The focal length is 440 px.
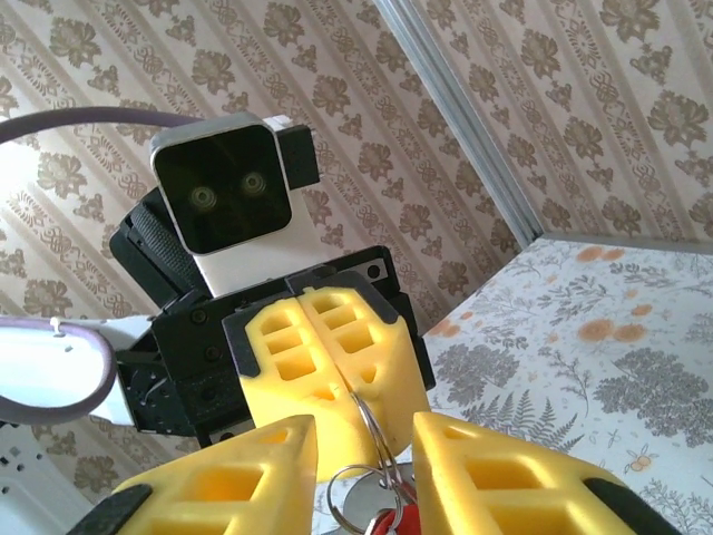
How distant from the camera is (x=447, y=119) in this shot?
81.0 cm

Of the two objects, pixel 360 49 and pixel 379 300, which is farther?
pixel 360 49

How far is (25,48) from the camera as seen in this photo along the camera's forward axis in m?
0.63

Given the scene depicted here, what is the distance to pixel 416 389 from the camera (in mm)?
123

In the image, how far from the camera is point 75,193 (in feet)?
2.19

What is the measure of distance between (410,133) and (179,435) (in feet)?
2.20

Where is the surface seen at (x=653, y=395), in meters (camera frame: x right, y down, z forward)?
(0.280, 0.122, 0.410)

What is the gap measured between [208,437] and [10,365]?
0.20 meters

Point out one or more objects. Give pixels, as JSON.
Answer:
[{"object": "keys", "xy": [384, 522]}, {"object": "keyring", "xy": [378, 447]}]

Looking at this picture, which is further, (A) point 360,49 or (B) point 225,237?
(A) point 360,49

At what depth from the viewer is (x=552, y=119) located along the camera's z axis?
64.9cm

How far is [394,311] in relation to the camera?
5.41 inches

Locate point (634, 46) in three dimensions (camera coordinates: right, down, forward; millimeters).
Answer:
(305, -245, 477)

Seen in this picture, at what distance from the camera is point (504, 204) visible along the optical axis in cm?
85.2

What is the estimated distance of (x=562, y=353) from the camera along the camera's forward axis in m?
0.53

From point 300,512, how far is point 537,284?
0.68 metres

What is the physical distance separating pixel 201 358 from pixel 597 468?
0.450ft
